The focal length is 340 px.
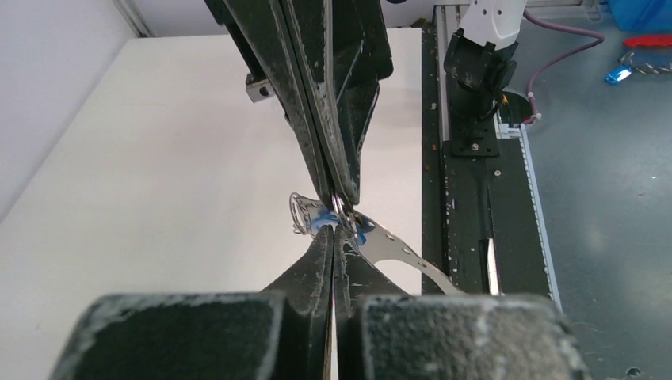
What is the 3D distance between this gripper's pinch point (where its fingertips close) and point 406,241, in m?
0.343

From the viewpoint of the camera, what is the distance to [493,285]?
0.424 metres

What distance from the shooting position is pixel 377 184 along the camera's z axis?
1.737ft

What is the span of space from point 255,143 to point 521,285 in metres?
0.461

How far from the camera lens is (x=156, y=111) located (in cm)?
68.2

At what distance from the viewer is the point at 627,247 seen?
427 mm

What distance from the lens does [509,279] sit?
1.395 ft

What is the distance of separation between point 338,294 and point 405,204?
17.29 inches

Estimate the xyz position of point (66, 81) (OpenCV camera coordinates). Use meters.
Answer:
(-0.555, -0.224, 0.691)

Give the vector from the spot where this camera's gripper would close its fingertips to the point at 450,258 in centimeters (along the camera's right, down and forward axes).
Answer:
(15.1, 7.1, 30.0)

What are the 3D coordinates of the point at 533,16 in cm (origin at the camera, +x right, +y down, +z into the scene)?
(39.5, -35.4, 68.0)

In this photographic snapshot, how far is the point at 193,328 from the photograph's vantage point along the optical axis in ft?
0.104

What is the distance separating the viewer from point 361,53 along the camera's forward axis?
15.9 centimetres

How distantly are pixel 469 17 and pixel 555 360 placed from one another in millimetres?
488

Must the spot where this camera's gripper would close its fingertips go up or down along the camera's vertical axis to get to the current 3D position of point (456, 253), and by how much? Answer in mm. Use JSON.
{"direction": "down", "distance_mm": 65}

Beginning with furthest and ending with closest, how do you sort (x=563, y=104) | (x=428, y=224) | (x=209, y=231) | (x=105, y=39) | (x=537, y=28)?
(x=105, y=39)
(x=537, y=28)
(x=563, y=104)
(x=209, y=231)
(x=428, y=224)

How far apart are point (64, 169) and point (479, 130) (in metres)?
0.743

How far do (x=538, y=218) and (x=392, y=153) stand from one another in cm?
23.0

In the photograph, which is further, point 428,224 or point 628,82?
point 628,82

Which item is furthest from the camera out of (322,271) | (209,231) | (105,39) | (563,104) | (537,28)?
(105,39)

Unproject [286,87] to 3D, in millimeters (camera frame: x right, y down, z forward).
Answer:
(-18, -37, 121)

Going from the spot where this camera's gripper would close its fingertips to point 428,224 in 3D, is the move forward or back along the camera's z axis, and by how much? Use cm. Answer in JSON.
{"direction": "forward", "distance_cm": 33.9}

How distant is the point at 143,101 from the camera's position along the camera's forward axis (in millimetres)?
702

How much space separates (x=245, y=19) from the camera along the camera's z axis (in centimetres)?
12.3

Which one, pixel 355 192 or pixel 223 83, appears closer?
pixel 355 192

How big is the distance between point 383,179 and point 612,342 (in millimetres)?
339

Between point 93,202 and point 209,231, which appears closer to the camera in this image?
point 209,231
